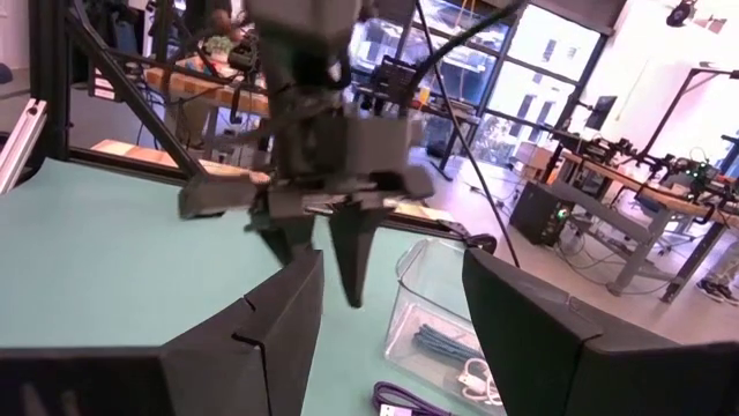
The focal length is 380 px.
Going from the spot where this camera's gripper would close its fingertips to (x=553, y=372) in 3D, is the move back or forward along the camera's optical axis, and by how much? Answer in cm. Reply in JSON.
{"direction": "back", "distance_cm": 4.3}

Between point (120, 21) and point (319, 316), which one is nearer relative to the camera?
point (319, 316)

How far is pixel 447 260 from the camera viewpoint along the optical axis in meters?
0.57

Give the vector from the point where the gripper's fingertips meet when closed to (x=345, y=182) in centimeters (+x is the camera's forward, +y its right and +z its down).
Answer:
(14.3, -2.5, -3.4)

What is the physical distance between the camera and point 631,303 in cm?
267.1

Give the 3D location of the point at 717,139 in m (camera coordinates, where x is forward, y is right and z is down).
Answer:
(3.211, 3.014, -0.568)

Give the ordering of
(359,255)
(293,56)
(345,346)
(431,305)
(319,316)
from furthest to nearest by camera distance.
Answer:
1. (345,346)
2. (431,305)
3. (359,255)
4. (293,56)
5. (319,316)

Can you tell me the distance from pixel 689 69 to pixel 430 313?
162.15 inches

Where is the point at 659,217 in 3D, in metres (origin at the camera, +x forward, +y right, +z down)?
(2.672, 2.095, 0.090)

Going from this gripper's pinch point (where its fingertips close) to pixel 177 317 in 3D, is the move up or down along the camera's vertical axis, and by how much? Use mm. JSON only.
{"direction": "down", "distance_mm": 94}

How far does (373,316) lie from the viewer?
466 millimetres

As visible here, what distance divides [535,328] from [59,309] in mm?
423

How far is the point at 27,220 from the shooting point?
44.0 cm

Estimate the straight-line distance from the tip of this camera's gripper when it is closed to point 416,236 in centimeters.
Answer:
61.7

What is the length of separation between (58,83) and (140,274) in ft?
1.05

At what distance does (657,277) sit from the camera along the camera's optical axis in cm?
279.4

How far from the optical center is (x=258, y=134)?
0.26 m

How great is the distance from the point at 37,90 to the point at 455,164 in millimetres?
4609

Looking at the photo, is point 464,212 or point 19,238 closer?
point 19,238

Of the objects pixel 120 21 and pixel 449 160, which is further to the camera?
pixel 449 160

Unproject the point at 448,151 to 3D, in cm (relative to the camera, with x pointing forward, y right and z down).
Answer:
(475.1, 101.7, -67.2)

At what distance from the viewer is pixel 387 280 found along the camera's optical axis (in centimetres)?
55.0

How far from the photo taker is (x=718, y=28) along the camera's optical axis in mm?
3923

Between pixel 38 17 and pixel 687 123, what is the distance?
4.25m

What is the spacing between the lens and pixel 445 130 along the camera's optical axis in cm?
464.6

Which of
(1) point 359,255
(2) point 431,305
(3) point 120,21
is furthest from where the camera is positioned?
(3) point 120,21

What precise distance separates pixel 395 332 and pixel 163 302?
0.24 metres
